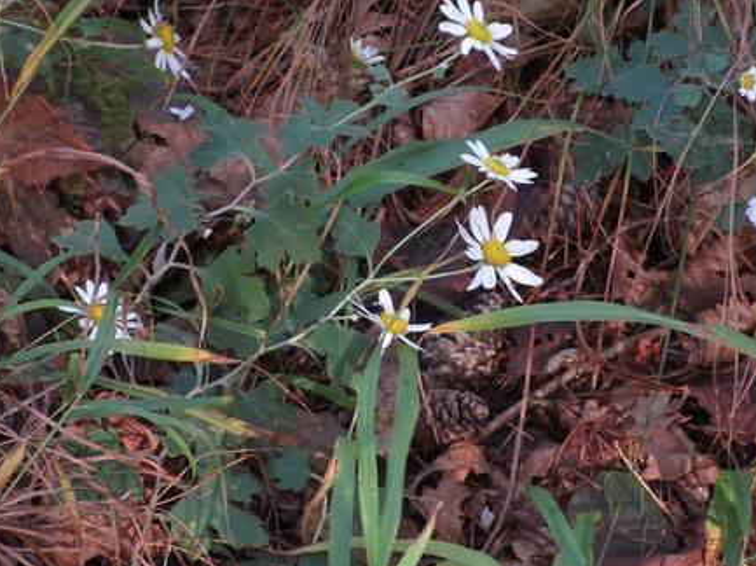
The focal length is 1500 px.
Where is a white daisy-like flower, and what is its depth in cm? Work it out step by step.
Pixel: (496, 252)
Edges: (470, 212), (522, 301)
Size in pixels = sqrt((522 - 470)^2 + (301 - 212)^2) = 103 px
True size: about 5.1 cm
Distance from the camera = focal length * true size / size in pixels = 1500 * 5.1 / 103 = 74.3 cm
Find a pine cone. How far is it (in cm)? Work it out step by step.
Pixel: (460, 358)
Edges: (421, 371), (498, 348)
Size in pixels = sqrt((498 - 421)^2 + (371 - 348)^2) = 80 px
True size: about 4.5 cm
Distance from the camera = focal length * true size / size in pixels = 1500 * 4.5 / 80 = 84.4 cm
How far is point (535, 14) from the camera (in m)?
0.961
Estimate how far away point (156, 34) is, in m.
0.872
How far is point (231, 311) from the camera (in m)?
0.779
